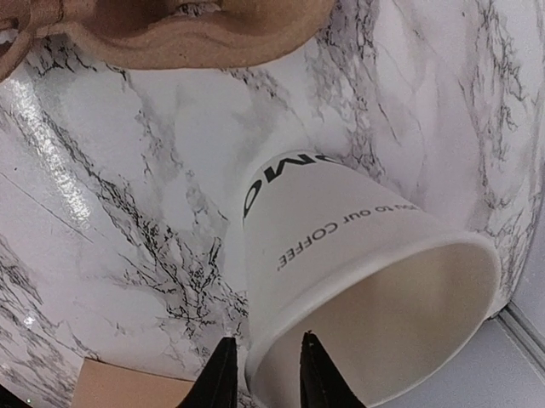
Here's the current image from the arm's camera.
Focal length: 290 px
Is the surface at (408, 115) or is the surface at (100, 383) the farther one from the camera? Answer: The surface at (100, 383) is farther.
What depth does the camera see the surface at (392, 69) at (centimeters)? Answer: I'd say 14.7 centimetres.
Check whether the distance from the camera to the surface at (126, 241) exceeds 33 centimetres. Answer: No
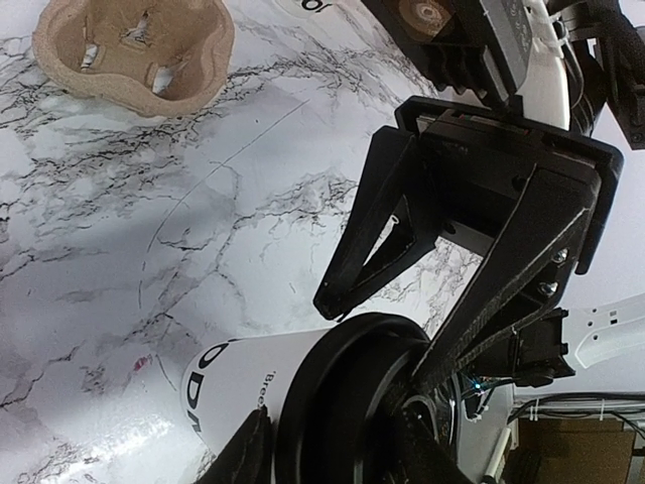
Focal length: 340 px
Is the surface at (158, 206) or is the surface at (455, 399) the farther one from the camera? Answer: The surface at (158, 206) is farther.
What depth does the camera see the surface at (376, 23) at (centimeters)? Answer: I'd say 39.8 centimetres.
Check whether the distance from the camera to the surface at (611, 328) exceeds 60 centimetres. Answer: No
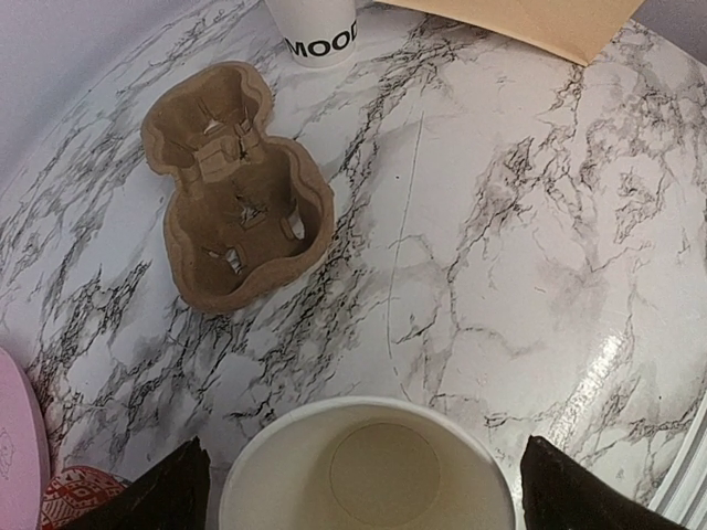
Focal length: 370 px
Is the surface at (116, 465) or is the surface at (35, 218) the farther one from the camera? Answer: The surface at (35, 218) is farther.
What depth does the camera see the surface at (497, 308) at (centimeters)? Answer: I'd say 21.3 centimetres.
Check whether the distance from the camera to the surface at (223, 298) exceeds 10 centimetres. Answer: Yes
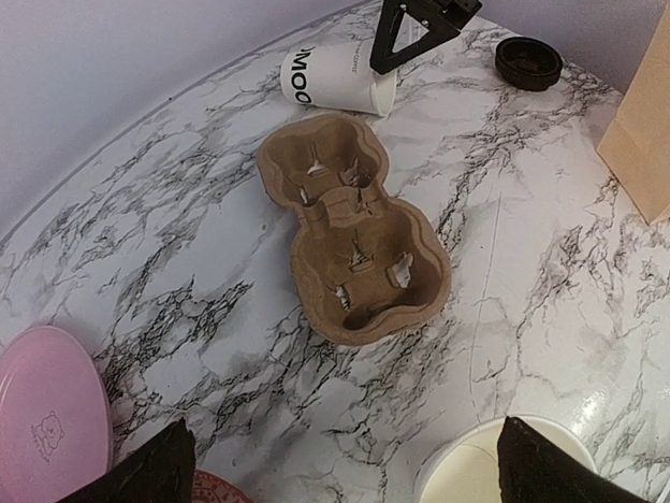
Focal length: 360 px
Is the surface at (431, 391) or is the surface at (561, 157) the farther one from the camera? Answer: The surface at (561, 157) is farther.
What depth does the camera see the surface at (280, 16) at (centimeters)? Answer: I'd say 50.4 centimetres.
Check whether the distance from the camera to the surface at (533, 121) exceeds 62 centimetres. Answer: No
